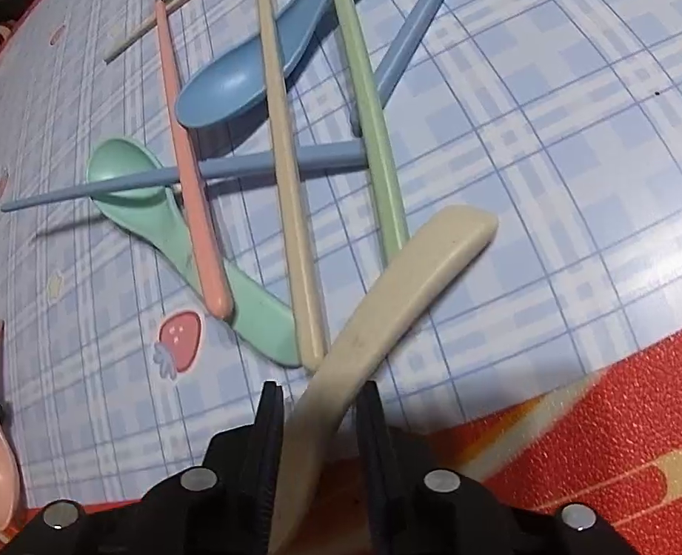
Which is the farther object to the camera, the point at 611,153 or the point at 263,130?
the point at 263,130

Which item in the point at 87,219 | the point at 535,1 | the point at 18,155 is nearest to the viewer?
the point at 535,1

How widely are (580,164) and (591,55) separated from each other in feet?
0.132

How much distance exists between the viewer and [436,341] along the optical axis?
12.7 centimetres

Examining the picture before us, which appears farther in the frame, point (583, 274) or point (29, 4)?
point (29, 4)

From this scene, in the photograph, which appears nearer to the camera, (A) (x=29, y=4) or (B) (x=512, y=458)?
(B) (x=512, y=458)

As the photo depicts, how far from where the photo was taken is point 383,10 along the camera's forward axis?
0.159 m

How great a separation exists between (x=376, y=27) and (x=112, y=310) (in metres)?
0.172

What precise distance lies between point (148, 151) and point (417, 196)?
0.407ft

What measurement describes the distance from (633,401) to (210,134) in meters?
0.186

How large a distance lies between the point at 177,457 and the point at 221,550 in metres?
0.113

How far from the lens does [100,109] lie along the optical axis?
0.806 ft

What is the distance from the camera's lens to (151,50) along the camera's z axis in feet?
0.764

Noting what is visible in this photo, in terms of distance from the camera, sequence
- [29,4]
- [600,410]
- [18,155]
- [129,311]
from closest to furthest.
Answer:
[600,410]
[129,311]
[18,155]
[29,4]

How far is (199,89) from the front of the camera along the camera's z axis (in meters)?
0.166

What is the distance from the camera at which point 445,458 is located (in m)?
0.118

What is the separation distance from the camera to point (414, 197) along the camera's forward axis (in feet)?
0.453

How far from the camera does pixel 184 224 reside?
0.521ft

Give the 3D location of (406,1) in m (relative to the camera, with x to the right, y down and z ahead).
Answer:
(0.027, -0.108, 0.155)

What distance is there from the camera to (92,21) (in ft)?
0.975

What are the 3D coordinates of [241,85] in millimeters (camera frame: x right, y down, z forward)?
(-38, -74, 162)

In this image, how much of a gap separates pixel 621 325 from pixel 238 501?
0.100 meters

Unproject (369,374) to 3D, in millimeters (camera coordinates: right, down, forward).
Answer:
(8, 25, 118)
